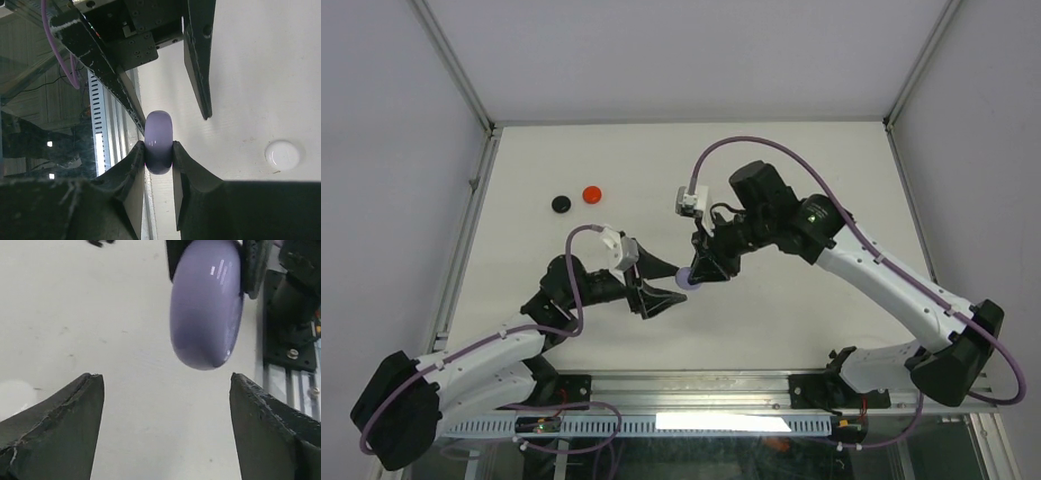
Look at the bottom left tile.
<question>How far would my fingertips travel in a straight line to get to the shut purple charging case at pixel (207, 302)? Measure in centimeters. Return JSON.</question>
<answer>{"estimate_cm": 5.5}</answer>
